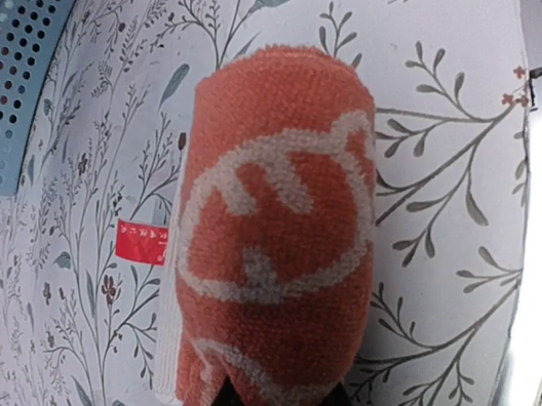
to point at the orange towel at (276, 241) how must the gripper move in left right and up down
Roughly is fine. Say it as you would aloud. zero centimetres left; five centimetres up
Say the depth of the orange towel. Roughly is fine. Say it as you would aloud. seven centimetres
